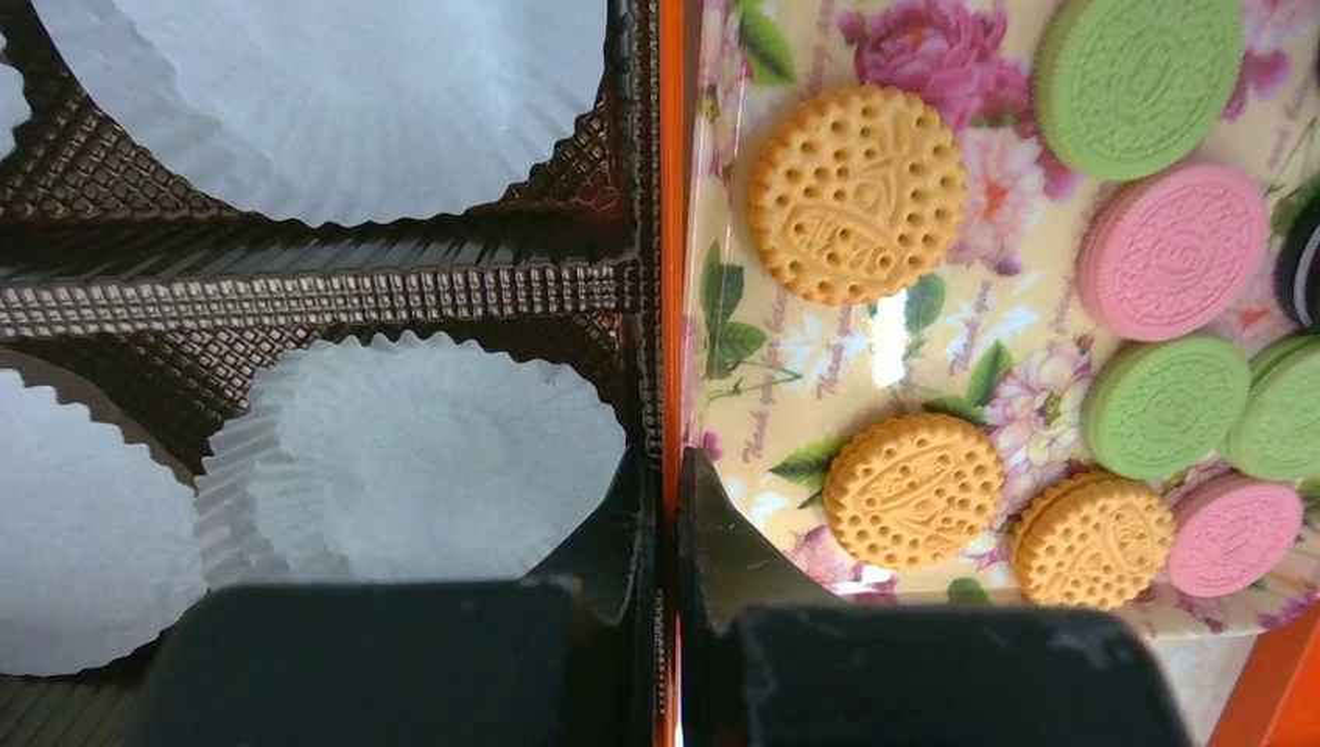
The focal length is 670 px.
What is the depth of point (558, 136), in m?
0.123
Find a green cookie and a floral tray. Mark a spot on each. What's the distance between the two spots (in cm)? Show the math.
Green cookie: pixel (1166, 397), depth ≈ 18.0 cm
Floral tray: pixel (982, 346), depth ≈ 17.5 cm
Offset across the image ≈ 5.4 cm
Depth offset = 18.0 − 17.5 = 0.5 cm
Total distance = √(offset across the image² + depth offset²) = √(5.4² + 0.5²) = 5.4 cm
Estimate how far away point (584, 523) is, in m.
0.099
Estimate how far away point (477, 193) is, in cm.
12.8
